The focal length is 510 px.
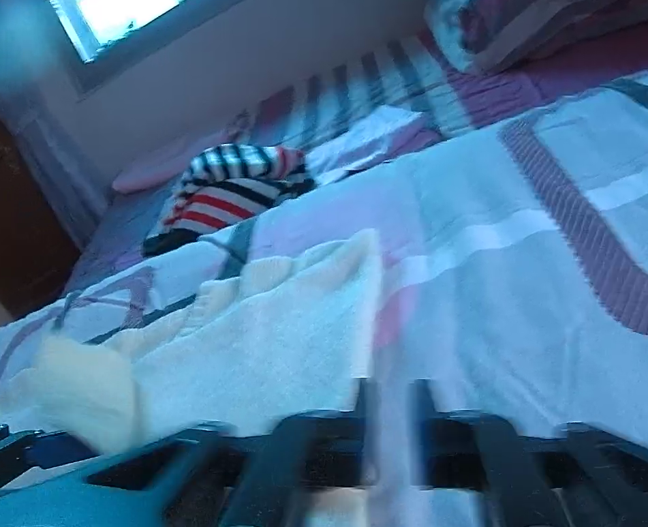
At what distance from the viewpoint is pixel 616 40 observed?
949 mm

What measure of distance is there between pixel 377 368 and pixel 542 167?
0.17 metres

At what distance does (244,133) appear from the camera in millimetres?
1611

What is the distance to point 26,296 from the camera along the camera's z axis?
2419mm

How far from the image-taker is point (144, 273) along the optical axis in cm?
45.9

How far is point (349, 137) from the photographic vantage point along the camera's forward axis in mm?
1067

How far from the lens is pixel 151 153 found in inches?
72.92

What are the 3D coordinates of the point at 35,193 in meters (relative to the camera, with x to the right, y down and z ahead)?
(-1.341, -0.315, 2.050)

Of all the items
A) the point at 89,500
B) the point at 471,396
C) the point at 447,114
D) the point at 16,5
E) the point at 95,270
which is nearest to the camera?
the point at 89,500

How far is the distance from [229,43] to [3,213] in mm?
1388

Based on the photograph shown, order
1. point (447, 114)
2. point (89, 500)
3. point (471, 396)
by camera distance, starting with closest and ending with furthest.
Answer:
point (89, 500)
point (471, 396)
point (447, 114)

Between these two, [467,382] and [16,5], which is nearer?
[467,382]

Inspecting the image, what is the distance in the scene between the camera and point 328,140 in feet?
3.93

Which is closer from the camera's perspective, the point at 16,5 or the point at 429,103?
the point at 429,103

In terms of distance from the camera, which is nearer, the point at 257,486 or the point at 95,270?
the point at 257,486

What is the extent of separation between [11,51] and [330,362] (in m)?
2.13

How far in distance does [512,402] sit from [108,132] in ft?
6.80

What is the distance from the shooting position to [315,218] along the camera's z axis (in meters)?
0.38

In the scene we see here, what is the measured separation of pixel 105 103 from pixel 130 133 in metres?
0.17

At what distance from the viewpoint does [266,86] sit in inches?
71.61

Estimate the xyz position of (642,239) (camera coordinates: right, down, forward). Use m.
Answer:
(0.158, -0.012, 0.217)

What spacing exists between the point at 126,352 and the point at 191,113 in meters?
1.69

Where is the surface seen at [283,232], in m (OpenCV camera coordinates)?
(-0.031, -0.024, 0.386)
